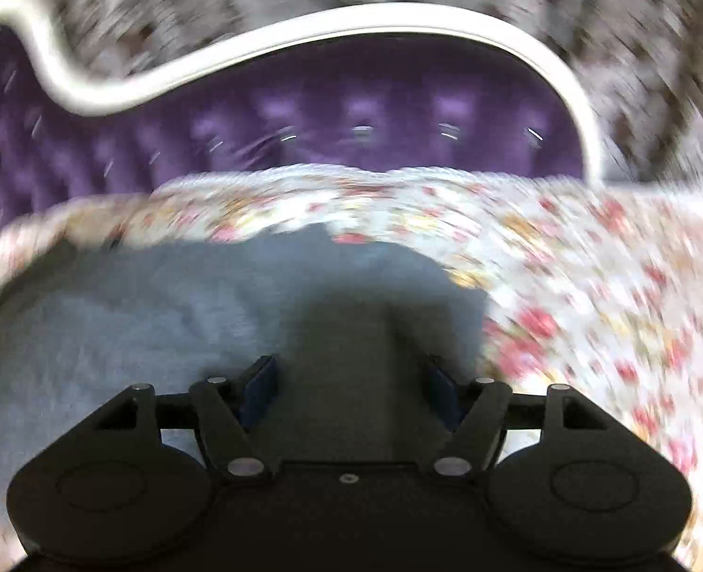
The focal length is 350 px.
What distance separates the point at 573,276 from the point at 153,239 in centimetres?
32.2

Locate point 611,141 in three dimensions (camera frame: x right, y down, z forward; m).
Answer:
(0.345, -0.191, 0.338)

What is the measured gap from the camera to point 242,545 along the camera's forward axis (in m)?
0.037

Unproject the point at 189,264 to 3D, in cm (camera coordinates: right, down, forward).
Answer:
(-11.0, -1.4, 21.9)

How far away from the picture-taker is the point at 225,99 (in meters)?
0.333

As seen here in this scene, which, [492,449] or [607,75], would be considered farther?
[607,75]

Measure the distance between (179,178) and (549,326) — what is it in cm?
41.1

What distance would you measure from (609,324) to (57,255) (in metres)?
0.437

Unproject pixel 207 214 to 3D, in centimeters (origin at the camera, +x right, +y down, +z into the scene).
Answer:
(-12.6, -6.2, 28.6)

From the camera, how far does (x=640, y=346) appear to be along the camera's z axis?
14.4cm

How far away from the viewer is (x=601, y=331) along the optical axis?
157 mm

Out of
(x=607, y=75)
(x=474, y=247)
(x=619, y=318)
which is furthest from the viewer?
(x=607, y=75)

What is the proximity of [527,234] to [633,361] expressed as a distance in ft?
0.415

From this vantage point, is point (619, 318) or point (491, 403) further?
point (619, 318)

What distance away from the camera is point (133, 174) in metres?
0.386

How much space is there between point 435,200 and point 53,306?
316mm

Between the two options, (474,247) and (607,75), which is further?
(607,75)

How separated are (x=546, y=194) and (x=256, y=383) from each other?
304 millimetres

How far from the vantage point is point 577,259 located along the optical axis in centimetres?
20.7

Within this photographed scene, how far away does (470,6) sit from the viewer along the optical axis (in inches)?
11.02

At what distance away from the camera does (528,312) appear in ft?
0.574

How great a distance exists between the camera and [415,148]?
1.114ft

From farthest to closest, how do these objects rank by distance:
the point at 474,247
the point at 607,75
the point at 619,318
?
the point at 607,75 → the point at 474,247 → the point at 619,318
